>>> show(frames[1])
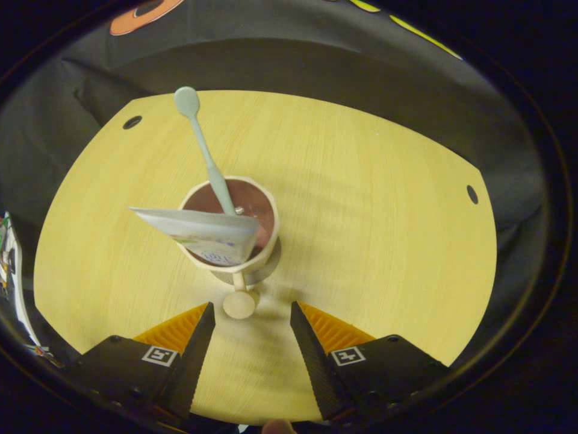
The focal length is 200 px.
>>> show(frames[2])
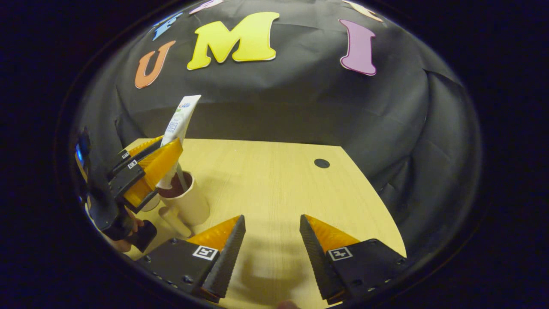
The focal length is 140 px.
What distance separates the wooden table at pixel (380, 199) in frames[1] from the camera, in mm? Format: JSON {"estimate_mm": 252}
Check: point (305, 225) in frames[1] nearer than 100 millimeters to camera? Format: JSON {"estimate": false}
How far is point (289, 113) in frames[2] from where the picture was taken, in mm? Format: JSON {"estimate_mm": 426}
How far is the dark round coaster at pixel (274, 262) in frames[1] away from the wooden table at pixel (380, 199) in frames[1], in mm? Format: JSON {"estimate_mm": 171}
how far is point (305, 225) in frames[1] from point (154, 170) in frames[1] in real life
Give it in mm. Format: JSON {"estimate_mm": 235}
